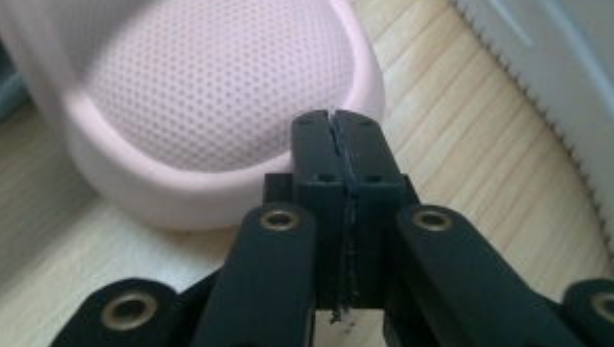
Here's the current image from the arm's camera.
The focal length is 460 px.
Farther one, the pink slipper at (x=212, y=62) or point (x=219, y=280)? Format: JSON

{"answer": "pink slipper at (x=212, y=62)"}

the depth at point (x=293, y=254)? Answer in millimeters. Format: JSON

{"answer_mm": 68}

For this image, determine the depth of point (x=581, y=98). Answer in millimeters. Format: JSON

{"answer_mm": 133}

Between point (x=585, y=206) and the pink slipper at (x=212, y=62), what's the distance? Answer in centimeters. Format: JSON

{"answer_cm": 12.4}

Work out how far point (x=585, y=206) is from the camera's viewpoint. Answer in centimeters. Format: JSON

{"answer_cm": 14.8}

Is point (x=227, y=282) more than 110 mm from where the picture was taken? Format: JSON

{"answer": false}

